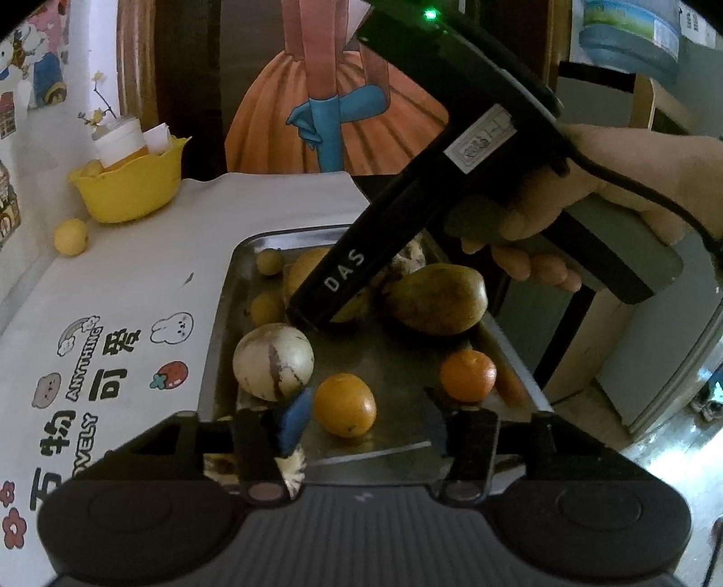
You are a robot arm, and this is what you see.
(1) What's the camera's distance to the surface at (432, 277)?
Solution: 0.219 m
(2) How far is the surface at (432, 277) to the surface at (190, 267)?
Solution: 0.251 m
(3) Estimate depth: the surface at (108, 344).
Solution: 0.223 m
